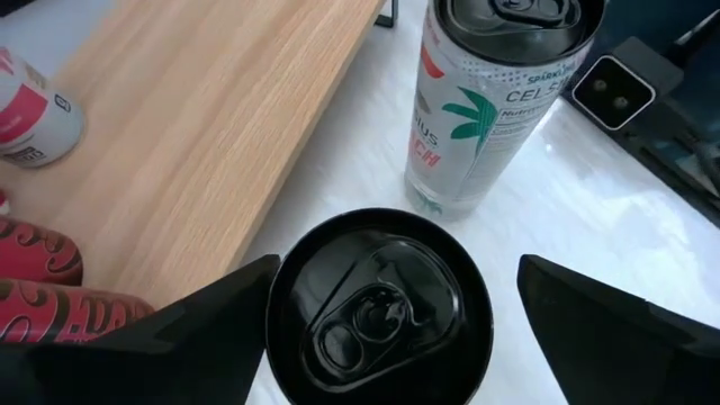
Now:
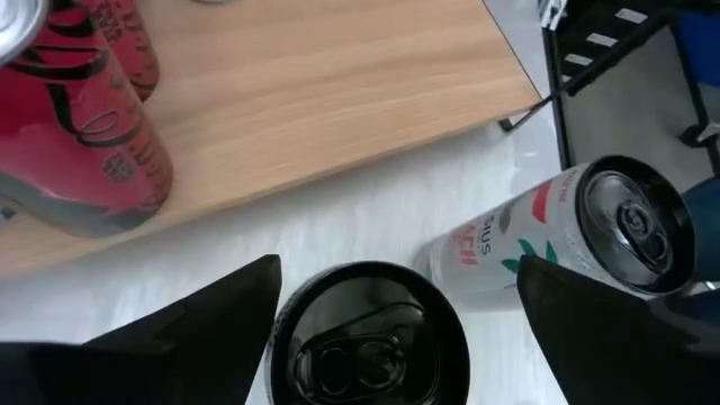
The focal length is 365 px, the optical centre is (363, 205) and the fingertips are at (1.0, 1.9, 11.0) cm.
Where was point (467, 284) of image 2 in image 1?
[451, 180]
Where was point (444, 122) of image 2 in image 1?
[327, 66]
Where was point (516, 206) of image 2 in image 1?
[420, 81]
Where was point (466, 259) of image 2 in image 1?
[430, 161]
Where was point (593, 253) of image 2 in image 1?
[497, 62]
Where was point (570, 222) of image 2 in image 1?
[457, 53]
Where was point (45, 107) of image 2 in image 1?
out of view
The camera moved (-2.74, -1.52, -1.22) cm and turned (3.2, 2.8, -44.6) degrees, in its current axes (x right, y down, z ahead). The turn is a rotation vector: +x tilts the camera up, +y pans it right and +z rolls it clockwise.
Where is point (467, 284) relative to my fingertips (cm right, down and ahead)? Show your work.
Same point in image 1: (451, 180)
Lens distortion: small
Without the rotation = (451, 180) rotated by (-3.2, -2.8, 44.6) degrees = (419, 260)
Disparity in x = 419 - 467 = -48 px
Pixels from centre = 419 - 363 = 56 px
Depth = (focal length · move right - pixels from centre · move ahead) / disparity = (365 · (-2.74) - 56 · (-1.22)) / (-48) = (-1000.1 - (-68.32)) / (-48) = -931.78 / (-48) = 19.4 cm
Right of the camera = (x - centre x) · depth / focal length = (467 - 363) · 19.4 / 365 = 5.5 cm
Down from the camera = (y - centre y) · depth / focal length = (284 - 205) · 19.4 / 365 = 4.2 cm
Offset = (right, down, depth) - fingertips = (5.5, 4.2, 19.4) - (1.0, 1.9, 11.0) = (4.5, 2.3, 8.4) cm
Would closing now pinch that exact spot? no
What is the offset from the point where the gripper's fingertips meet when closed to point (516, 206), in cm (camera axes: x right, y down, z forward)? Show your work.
Same point in image 1: (420, 81)
Lens distortion: small
Without the rotation = (420, 81) rotated by (-3.2, -2.8, 44.6) degrees = (464, 170)
Disparity in x = 464 - 516 = -52 px
Pixels from centre = 464 - 363 = 101 px
Depth = (focal length · move right - pixels from centre · move ahead) / disparity = (365 · (-2.74) - 101 · (-1.22)) / (-52) = (-1000.1 - (-123.22)) / (-52) = -876.88 / (-52) = 16.9 cm
Right of the camera = (x - centre x) · depth / focal length = (516 - 363) · 16.9 / 365 = 7.1 cm
Down from the camera = (y - centre y) · depth / focal length = (206 - 205) · 16.9 / 365 = 0.0 cm
Offset = (right, down, depth) - fingertips = (7.1, 0.0, 16.9) - (1.0, 1.9, 11.0) = (6.1, -1.9, 5.9) cm
Would closing now pinch that exact spot? no
